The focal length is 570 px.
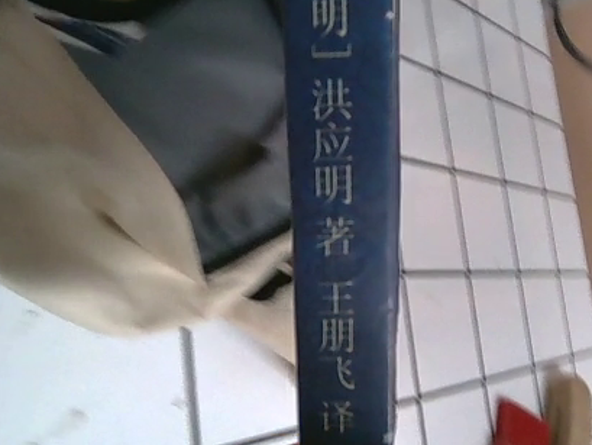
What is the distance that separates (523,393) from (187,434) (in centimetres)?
37.5

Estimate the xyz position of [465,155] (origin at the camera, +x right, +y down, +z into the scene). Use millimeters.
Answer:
(170, -66, 566)

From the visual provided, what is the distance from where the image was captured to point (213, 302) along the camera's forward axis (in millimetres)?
296

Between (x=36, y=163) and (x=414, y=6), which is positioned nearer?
(x=36, y=163)

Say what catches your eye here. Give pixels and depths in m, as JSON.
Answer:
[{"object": "roll", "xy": [571, 439], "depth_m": 0.524}, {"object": "bag", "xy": [15, 147], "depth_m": 0.248}]

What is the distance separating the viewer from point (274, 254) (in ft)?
1.03

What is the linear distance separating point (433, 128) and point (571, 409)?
31.3 centimetres

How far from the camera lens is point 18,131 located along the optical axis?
25.0cm

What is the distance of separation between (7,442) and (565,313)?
0.59m

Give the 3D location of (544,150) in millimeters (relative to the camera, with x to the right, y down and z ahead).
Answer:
(313, -91, 704)

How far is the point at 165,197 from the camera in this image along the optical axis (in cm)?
27.3

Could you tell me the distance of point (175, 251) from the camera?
278mm

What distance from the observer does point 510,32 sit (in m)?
0.70

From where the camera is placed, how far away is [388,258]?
52 millimetres

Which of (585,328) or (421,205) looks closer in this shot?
(421,205)

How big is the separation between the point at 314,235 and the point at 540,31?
0.84m

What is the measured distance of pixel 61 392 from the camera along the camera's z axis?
0.27 meters

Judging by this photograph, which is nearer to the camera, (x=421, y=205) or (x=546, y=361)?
(x=421, y=205)
